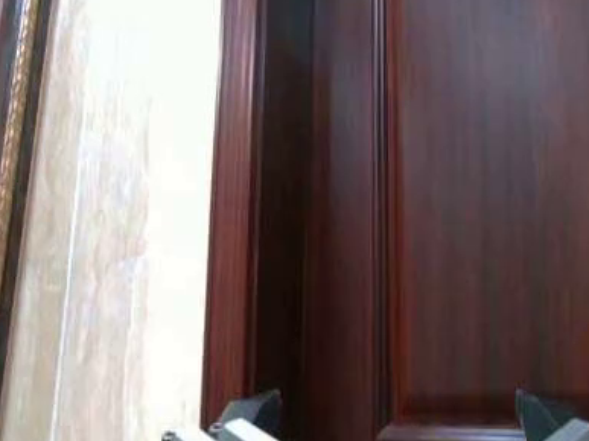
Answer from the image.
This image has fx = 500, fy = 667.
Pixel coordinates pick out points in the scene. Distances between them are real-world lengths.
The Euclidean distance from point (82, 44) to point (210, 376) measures 64.8 cm.
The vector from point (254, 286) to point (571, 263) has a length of 38.2 cm.
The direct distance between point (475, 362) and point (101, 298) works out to 60.9 cm.
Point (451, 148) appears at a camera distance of 61.1 cm.
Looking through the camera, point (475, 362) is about 53.9 cm away.
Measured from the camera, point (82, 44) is 105.0 cm away.
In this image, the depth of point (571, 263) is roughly 49.2 cm.
